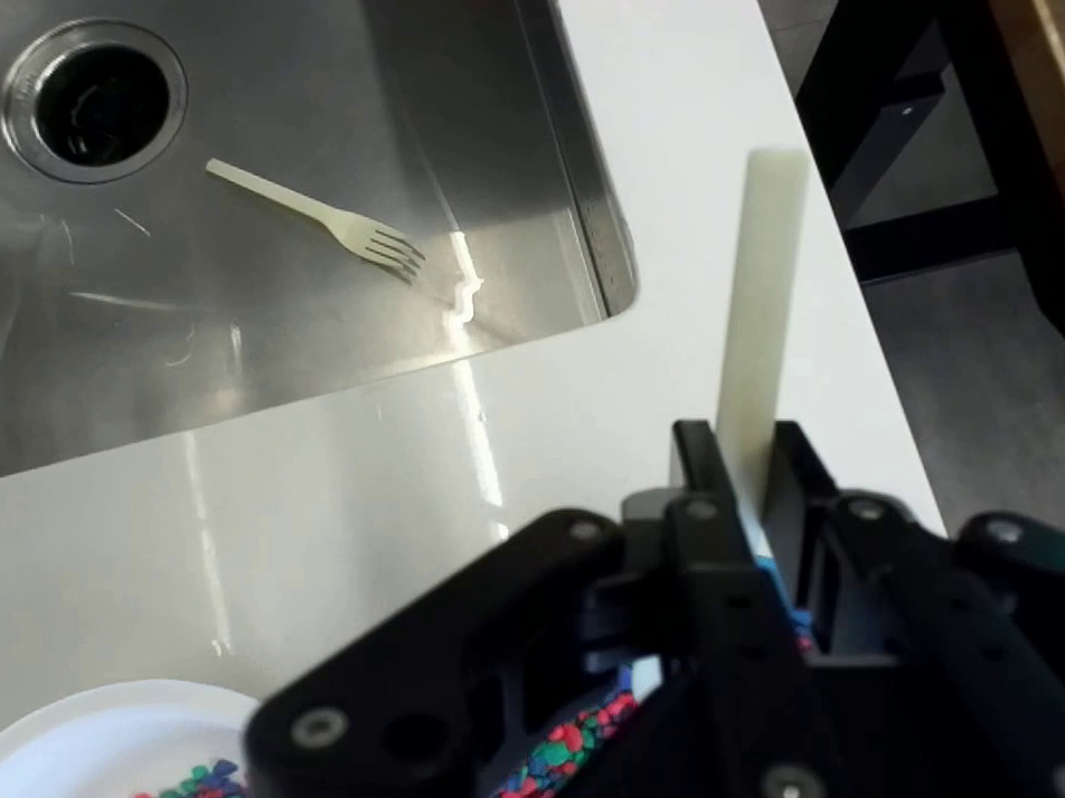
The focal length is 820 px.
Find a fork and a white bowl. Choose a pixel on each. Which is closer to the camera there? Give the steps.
Fork: at (373, 241), depth: about 50.9 cm
White bowl: at (114, 741), depth: about 27.3 cm
Compare the depths: 27.3 < 50.9
Closer: white bowl
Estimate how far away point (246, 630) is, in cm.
30.5
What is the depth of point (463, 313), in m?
0.503
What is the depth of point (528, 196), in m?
0.518
